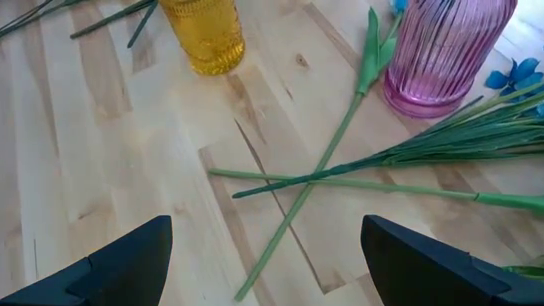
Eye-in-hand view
### 14 centimetres forward along the gripper axis — would that still leave it short of the yellow vase at (204, 21)? (yes/no)
Yes

### From the jaws, how far left or right is the yellow vase at (204, 21)? (Unit: centimeters)
left 4.5

